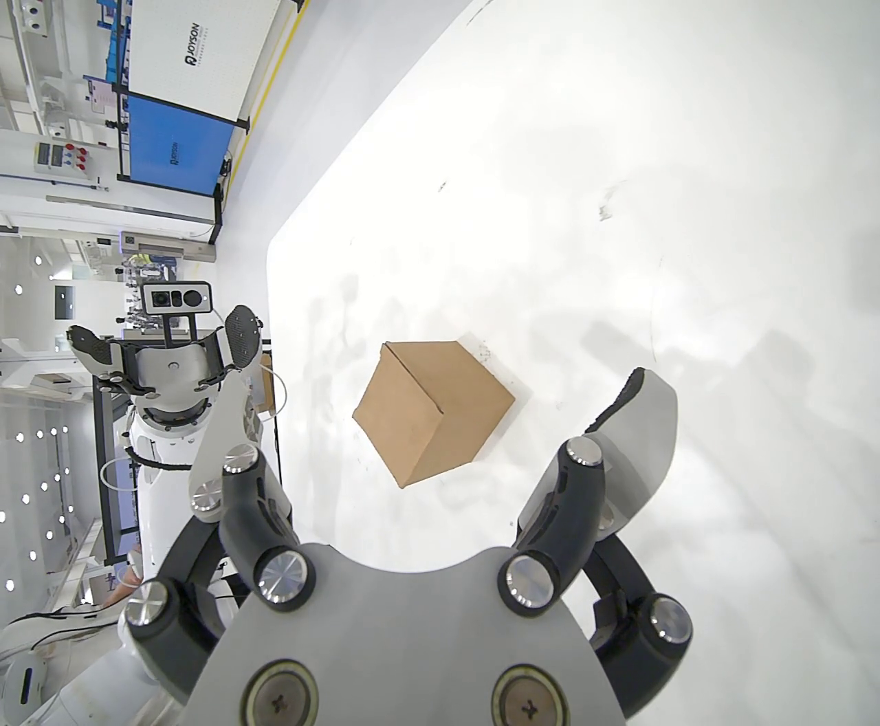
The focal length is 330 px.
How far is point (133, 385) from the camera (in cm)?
26.5
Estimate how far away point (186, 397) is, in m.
0.314
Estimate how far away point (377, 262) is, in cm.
40.4
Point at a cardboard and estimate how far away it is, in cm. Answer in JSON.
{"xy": [429, 409], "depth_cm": 22.1}
